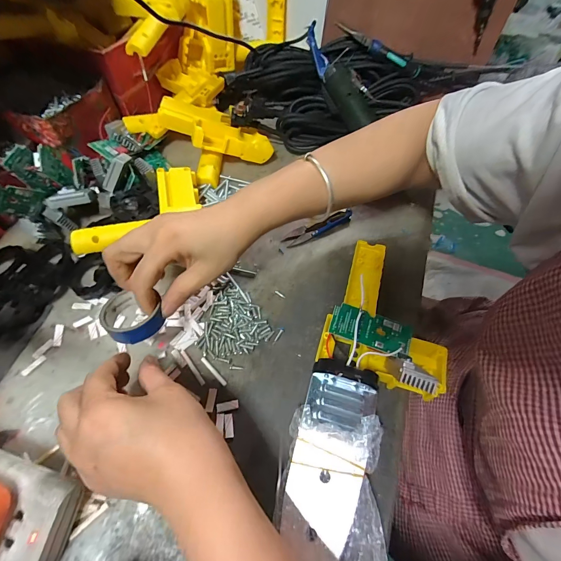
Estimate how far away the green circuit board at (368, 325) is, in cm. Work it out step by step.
Opposite edges: (331, 318), (409, 343)
True size ≈ 7.9 cm
Apparent size = √((409 - 331)² + (343 - 318)²) = 82 px
Focal length ≈ 300 px
Distance from the camera = focal length × true size / apparent size = 300 × 7.9 / 82 = 28.9 cm
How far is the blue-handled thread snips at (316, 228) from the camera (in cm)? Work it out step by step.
Opposite edges: (281, 243), (352, 213)
True size ≈ 10.1 cm
Apparent size = √((352 - 281)² + (243 - 213)²) = 77 px
Distance from the camera = focal length × true size / apparent size = 300 × 10.1 / 77 = 39.4 cm
